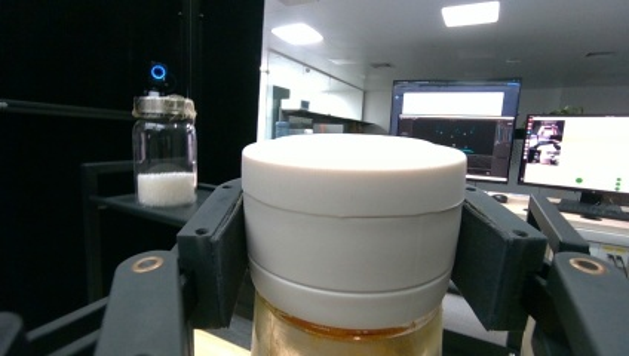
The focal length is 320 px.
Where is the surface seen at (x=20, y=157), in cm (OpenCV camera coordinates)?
(-86.2, -6.0, 94.1)

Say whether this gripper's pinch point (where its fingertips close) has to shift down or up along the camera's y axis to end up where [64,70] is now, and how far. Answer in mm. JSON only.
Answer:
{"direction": "up", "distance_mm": 351}

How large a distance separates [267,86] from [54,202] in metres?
3.982

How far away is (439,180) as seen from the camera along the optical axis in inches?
2.57

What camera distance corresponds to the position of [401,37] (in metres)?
4.276

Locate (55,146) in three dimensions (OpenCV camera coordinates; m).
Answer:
(-0.821, -0.102, 1.018)

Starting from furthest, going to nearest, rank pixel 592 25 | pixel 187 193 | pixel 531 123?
1. pixel 592 25
2. pixel 531 123
3. pixel 187 193

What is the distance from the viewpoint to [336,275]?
6.4cm

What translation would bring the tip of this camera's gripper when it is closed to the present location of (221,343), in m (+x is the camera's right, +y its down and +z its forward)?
(-0.158, 0.261, 0.408)

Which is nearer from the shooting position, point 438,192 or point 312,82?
point 438,192

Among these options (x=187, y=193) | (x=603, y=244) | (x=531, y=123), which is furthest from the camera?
(x=531, y=123)

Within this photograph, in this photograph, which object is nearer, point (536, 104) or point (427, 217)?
point (427, 217)

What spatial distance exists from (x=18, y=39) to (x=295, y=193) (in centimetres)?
126.1

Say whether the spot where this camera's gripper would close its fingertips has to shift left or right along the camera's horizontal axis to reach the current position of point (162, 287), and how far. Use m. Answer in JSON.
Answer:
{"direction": "left", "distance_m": 0.038}

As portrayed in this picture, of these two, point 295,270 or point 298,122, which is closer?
point 295,270

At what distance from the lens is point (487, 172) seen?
161.2cm

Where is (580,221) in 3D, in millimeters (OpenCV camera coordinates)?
(960, 157, 1153)

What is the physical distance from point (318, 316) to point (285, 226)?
0.020 meters

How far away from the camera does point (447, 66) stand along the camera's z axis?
16.524 ft

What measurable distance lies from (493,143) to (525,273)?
175.5 centimetres

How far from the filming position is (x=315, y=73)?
5502 millimetres

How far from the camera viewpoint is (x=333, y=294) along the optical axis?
0.214 feet

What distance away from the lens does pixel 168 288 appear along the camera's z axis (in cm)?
6.1

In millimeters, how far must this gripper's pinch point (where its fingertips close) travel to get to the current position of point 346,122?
6111

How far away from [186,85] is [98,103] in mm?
316

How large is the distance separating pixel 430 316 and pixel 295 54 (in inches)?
205.00

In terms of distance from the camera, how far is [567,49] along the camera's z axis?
4.056 m
